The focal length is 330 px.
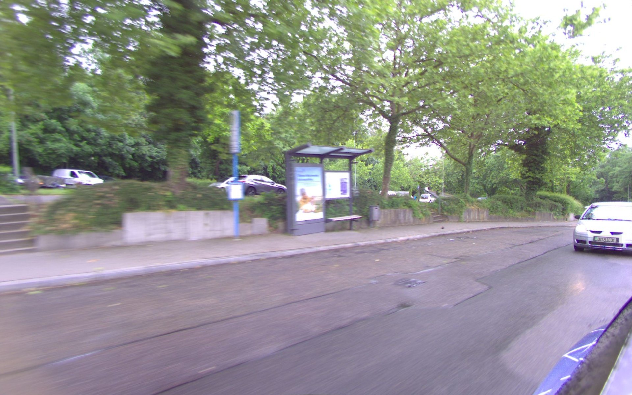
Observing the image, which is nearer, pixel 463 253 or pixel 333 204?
pixel 463 253

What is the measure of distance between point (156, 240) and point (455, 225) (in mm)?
13398

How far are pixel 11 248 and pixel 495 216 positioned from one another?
76.9 feet

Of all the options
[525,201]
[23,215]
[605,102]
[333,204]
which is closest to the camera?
[23,215]

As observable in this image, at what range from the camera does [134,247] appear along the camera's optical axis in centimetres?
760

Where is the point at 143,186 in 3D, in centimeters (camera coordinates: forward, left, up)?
(841, 433, 18)

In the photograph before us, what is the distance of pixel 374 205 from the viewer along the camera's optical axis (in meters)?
14.2

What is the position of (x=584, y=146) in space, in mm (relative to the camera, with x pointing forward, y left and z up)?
(23149, -19317, 3239)

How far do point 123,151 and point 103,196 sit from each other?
94.6 ft

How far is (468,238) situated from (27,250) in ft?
42.8

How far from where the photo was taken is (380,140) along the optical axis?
72.3 ft

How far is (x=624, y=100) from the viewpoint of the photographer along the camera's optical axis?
60.6 feet

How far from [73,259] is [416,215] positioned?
45.4 ft

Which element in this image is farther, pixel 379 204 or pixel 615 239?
pixel 379 204

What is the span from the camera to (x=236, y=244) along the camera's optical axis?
8498 millimetres

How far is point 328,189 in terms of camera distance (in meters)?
11.8

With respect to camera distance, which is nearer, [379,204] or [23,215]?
[23,215]

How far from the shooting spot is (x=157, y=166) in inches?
1611

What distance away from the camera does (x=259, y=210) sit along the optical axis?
443 inches

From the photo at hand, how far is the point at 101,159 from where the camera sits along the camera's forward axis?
32096mm

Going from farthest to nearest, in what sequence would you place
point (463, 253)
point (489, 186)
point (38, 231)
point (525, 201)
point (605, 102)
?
point (489, 186) → point (525, 201) → point (605, 102) → point (463, 253) → point (38, 231)

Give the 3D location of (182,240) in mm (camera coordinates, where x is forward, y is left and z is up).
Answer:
(8555, 3393, -1177)

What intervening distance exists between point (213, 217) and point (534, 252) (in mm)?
9329
